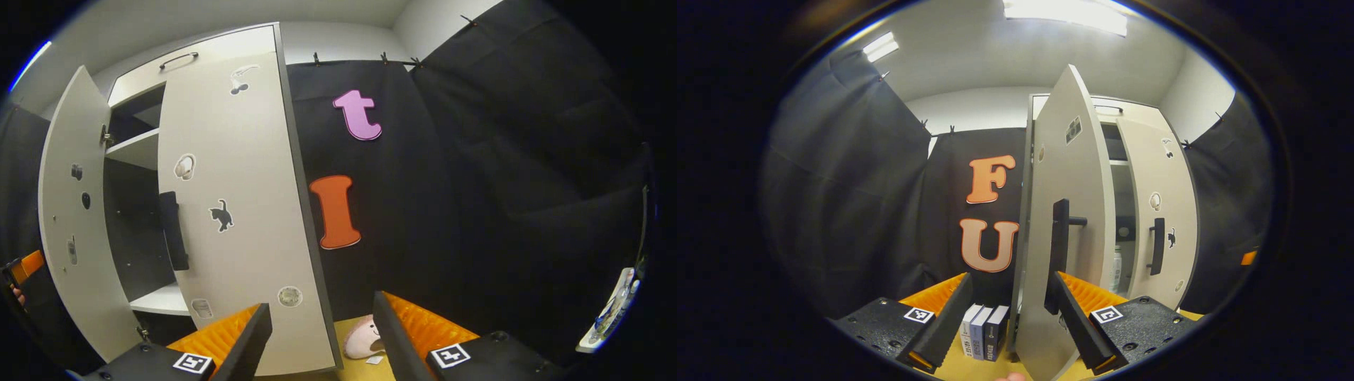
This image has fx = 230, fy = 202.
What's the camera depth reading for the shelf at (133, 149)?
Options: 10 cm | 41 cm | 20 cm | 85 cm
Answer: 41 cm
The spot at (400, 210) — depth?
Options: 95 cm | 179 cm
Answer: 95 cm
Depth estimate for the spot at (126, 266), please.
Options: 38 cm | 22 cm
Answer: 38 cm
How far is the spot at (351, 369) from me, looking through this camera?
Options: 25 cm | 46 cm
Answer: 46 cm
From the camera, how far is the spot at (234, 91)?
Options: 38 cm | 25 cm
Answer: 38 cm
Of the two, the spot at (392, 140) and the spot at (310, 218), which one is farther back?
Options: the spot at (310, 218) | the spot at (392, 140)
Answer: the spot at (392, 140)
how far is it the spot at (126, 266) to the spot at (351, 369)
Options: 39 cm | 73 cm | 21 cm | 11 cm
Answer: 73 cm
